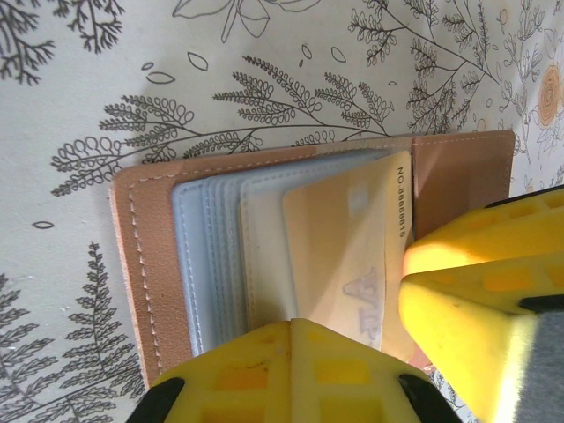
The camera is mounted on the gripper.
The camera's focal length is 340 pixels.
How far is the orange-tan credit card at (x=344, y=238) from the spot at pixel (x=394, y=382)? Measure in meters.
Just about 0.054 m.
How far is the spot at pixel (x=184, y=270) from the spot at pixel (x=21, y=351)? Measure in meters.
Just about 0.036 m.
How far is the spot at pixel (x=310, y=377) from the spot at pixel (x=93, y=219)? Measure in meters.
Just about 0.055 m.
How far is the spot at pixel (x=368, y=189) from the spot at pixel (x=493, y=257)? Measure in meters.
Just about 0.045 m.
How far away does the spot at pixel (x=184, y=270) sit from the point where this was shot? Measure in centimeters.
It's roughly 8.3 cm from the lens.
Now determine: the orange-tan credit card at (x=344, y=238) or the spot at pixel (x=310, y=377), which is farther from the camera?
The orange-tan credit card at (x=344, y=238), by depth.
